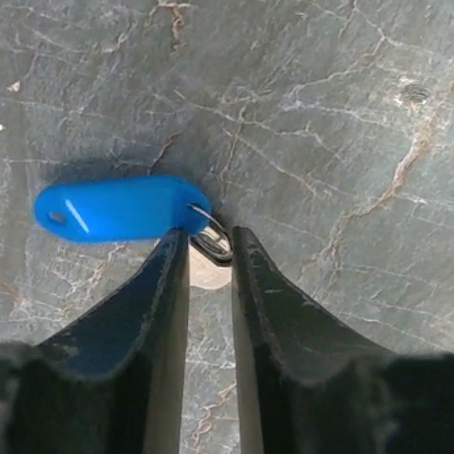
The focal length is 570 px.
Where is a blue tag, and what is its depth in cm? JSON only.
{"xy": [123, 209], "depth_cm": 14.4}
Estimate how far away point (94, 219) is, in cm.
14.5
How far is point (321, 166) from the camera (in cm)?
14.1
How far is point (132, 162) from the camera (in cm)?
14.8
